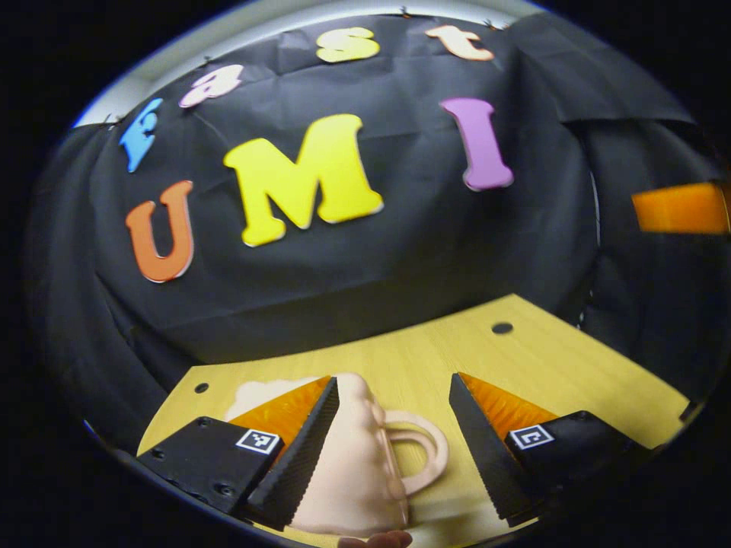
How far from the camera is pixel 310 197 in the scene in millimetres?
490

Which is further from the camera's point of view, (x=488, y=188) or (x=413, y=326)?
(x=413, y=326)

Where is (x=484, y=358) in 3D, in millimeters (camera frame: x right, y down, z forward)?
(225, 186, 398)

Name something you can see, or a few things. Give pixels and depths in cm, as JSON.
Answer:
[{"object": "bench", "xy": [566, 364], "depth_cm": 28.7}]

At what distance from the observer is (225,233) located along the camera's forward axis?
20.04 inches

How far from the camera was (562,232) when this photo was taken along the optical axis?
0.50m

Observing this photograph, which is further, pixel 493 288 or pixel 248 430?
pixel 493 288

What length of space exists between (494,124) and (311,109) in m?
0.45

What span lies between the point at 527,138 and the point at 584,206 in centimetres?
29.1

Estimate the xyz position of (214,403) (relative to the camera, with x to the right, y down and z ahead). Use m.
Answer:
(-0.386, 0.349, 0.423)

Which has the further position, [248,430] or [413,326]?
[413,326]

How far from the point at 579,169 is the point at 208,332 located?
1221mm

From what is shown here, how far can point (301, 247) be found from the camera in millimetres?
519

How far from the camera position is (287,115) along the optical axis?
17.15 inches

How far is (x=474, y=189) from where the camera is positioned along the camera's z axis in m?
0.48

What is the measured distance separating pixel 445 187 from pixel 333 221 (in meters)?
0.26

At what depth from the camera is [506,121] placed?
1.381 ft

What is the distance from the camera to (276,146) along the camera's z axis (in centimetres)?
46.1
